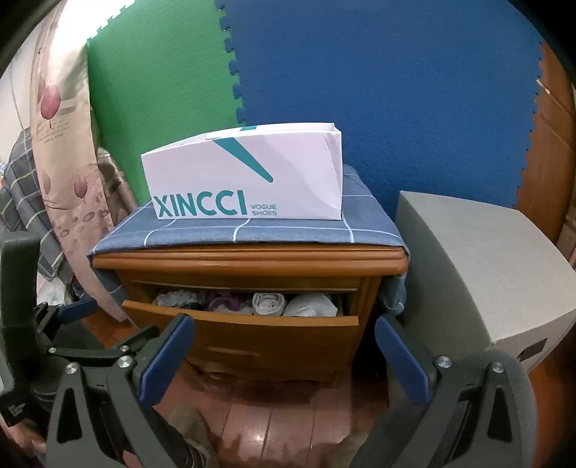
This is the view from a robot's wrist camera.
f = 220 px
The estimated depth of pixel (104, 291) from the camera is 23.9 in.
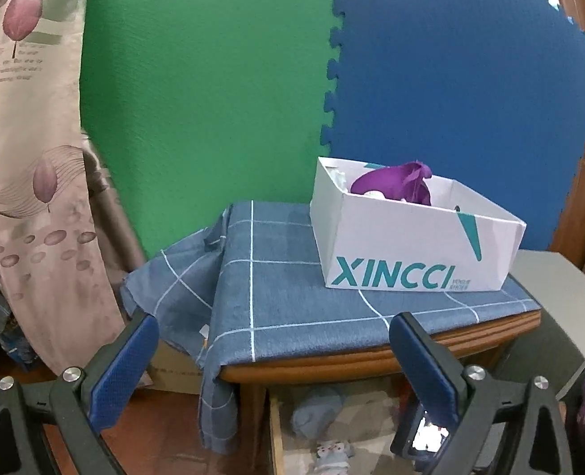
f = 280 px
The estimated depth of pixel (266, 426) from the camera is 12.8 in.
